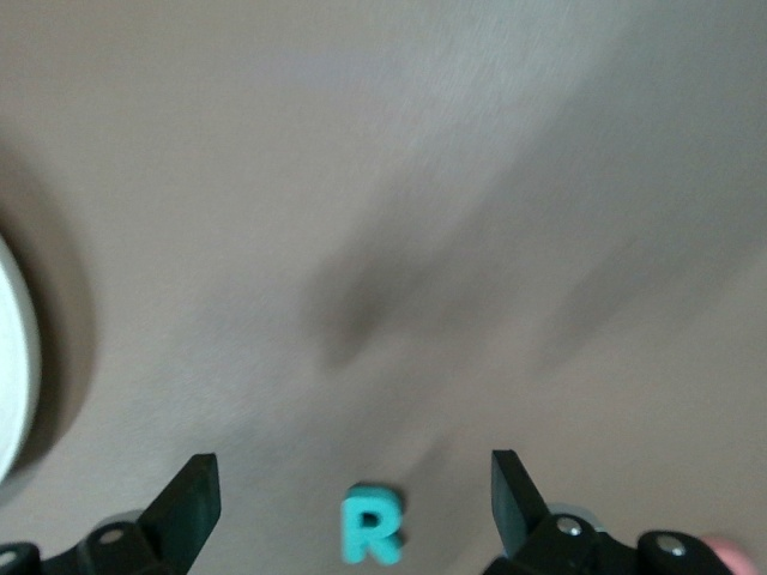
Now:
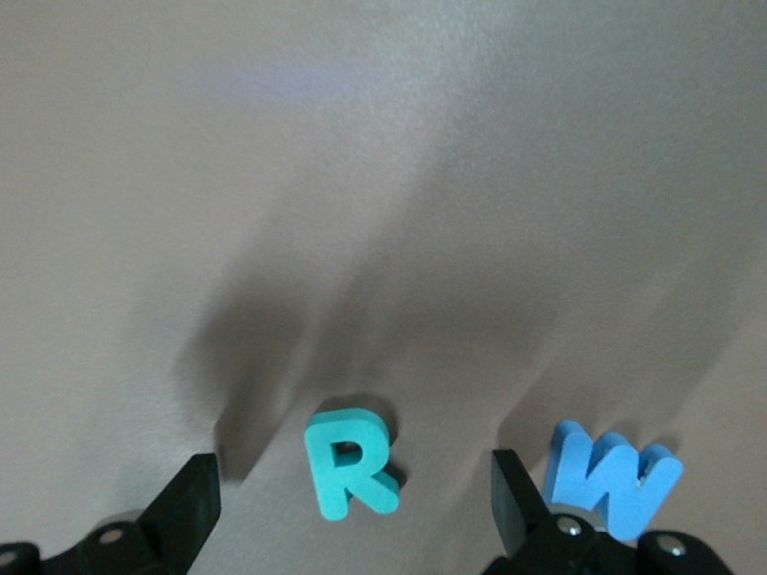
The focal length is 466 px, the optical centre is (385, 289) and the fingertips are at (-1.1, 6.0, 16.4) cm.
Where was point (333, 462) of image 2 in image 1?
[358, 524]
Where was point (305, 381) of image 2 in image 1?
[343, 457]
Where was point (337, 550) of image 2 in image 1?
out of view
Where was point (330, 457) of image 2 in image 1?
[357, 520]
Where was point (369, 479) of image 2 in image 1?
[382, 539]
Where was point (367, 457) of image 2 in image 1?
[383, 524]
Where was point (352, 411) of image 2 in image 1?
[378, 492]
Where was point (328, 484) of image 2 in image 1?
[352, 539]
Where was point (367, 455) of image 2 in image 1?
[383, 523]
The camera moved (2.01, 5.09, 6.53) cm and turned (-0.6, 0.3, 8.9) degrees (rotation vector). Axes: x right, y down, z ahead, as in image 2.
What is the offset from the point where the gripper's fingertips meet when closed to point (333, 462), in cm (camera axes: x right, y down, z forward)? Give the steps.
In image 1: (358, 524)
Lens distortion: small
Without the rotation = (358, 524) rotated by (0.6, -0.3, -8.9) degrees = (392, 519)
Disparity in x = 392 - 333 = 59 px
Pixels from centre = 392 - 385 = 7 px
Depth = (focal length × move right - pixels from centre × move ahead) / disparity = (466 × 2.01 - 7 × 6.53) / 59 = (936.66 - 45.71) / 59 = 890.95 / 59 = 15.1 cm
Right of the camera = (x - centre x) × depth / focal length = (333 - 385) × 15.1 / 466 = -1.7 cm
Down from the camera = (y - centre y) × depth / focal length = (462 - 289) × 15.1 / 466 = 5.6 cm
From the fingertips = (right, down, depth) - fingertips = (-1.7, 5.6, 15.1) - (-1.1, 6.0, 16.4) = (-0.6, -0.4, -1.3) cm
Between the fingers? yes
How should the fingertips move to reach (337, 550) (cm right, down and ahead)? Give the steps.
In image 1: out of view, so can't triangulate
Depth by eye ≈ 15.9 cm
Right of the camera = (x - centre x) × depth / focal length = (337 - 385) × 15.9 / 466 = -1.6 cm
Down from the camera = (y - centre y) × depth / focal length = (550 - 289) × 15.9 / 466 = 8.9 cm
From the fingertips = (right, down, depth) - fingertips = (-1.6, 8.9, 15.9) - (-1.1, 6.0, 16.4) = (-0.5, 2.9, -0.5) cm
Between the fingers? no
